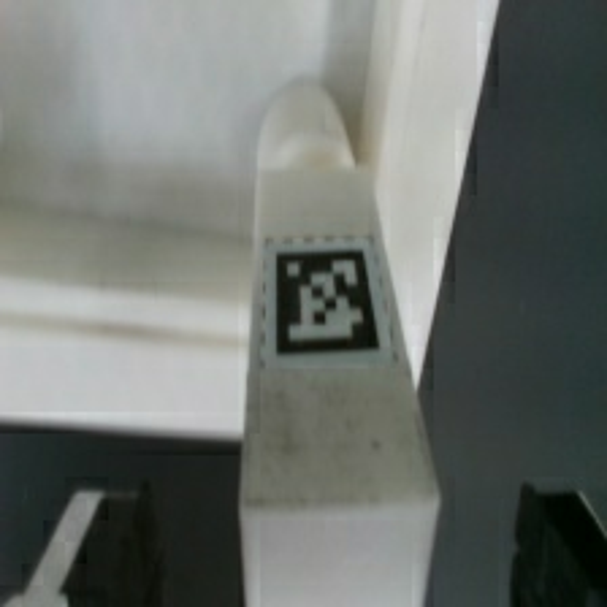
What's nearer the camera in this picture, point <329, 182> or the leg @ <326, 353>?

the leg @ <326, 353>

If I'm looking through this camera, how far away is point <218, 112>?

14.5 centimetres

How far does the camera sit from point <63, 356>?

13.6 centimetres

